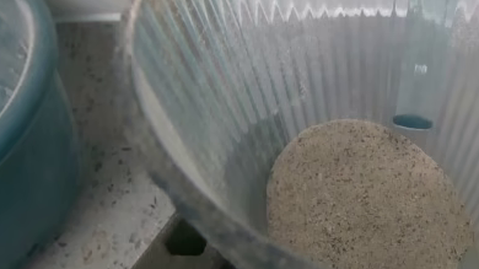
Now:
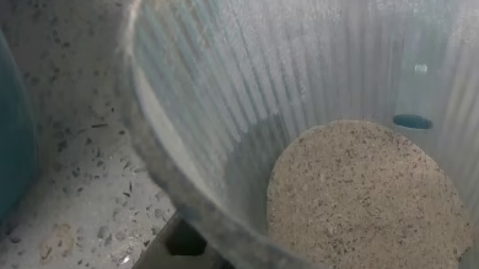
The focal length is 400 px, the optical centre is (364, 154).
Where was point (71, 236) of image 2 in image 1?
[108, 241]
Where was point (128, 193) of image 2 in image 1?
[153, 205]
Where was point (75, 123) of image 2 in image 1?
[108, 146]
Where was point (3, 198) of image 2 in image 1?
[56, 209]
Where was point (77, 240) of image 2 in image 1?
[113, 244]
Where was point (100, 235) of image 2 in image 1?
[131, 240]
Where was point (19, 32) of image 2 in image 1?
[59, 69]
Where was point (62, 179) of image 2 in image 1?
[98, 194]
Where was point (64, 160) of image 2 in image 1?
[100, 177]
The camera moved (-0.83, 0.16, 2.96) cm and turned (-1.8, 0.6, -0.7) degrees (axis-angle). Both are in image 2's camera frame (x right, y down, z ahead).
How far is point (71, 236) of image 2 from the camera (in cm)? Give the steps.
Match in image 1: (108, 241)
Lens distortion: small
With the camera's turn undone = (108, 241) rotated by (1.8, -0.6, 0.7) degrees = (103, 225)
Disparity in x = 103 - 71 = 32 px
Pixels from centre = 103 - 364 = -261 px
Depth = (focal length * move right - pixels from centre * move ahead) / disparity = (400 * (-0.83) - (-261) * 2.96) / 32 = (-332 - (-772.56)) / 32 = 440.56 / 32 = 13.8 cm
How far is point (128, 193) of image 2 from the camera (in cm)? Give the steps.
Match in image 1: (153, 205)
Lens distortion: small
With the camera's turn undone = (153, 205) rotated by (1.8, -0.6, 0.7) degrees = (148, 190)
Disparity in x = 148 - 128 = 20 px
Pixels from centre = 148 - 364 = -216 px
Depth = (focal length * move right - pixels from centre * move ahead) / disparity = (400 * (-0.83) - (-216) * 2.96) / 20 = (-332 - (-639.36)) / 20 = 307.36 / 20 = 15.4 cm
